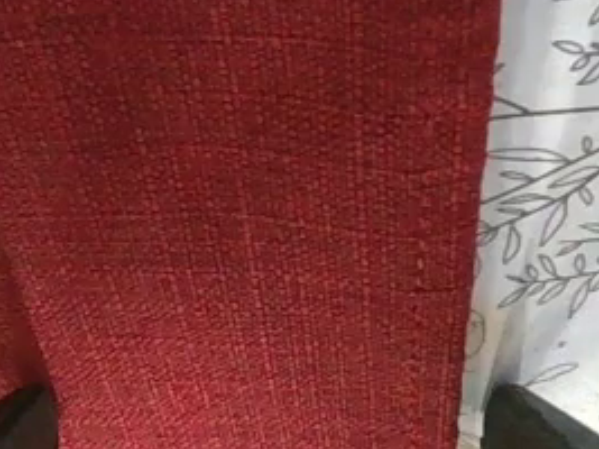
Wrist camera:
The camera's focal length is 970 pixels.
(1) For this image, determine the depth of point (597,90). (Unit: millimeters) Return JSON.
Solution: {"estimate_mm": 107}
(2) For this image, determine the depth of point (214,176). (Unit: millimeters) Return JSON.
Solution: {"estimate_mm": 113}
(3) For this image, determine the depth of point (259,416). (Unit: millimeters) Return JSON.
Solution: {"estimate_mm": 147}
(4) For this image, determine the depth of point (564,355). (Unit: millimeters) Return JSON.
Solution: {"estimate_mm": 141}
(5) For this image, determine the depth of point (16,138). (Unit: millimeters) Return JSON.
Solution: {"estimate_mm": 110}
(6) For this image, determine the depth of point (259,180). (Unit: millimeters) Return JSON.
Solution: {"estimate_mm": 113}
